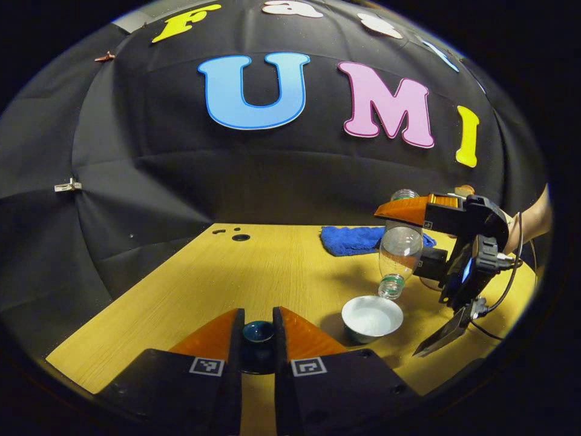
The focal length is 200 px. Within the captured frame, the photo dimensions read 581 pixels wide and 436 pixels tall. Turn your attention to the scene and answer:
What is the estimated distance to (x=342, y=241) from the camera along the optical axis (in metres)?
0.485

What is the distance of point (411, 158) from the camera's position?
53.1cm

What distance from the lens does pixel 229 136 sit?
49.8 centimetres

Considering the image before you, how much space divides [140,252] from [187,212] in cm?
25.6

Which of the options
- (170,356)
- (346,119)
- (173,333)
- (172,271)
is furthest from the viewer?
(346,119)

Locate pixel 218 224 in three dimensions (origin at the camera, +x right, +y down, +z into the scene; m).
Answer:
(-0.255, 0.028, 0.657)

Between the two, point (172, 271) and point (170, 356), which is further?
point (172, 271)

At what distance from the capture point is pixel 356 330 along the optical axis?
179mm

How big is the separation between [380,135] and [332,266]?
45.4cm

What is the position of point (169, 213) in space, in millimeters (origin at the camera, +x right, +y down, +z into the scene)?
(-427, -21, 590)

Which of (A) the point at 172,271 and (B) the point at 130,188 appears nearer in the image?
(A) the point at 172,271

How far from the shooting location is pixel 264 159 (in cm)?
54.1

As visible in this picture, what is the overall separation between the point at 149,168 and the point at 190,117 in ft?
0.812

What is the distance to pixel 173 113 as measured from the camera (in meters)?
0.441

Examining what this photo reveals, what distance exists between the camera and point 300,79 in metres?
0.423

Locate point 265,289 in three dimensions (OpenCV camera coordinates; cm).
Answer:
(-3.9, 14.2, 31.5)

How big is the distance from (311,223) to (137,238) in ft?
2.055

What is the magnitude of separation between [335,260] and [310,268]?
73mm

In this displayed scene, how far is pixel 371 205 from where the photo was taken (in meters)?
0.621

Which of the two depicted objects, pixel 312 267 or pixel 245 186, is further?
pixel 245 186

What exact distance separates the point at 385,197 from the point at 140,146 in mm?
857

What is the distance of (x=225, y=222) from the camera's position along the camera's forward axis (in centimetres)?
65.6

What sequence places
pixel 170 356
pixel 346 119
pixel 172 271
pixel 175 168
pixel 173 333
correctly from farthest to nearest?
1. pixel 175 168
2. pixel 346 119
3. pixel 172 271
4. pixel 173 333
5. pixel 170 356
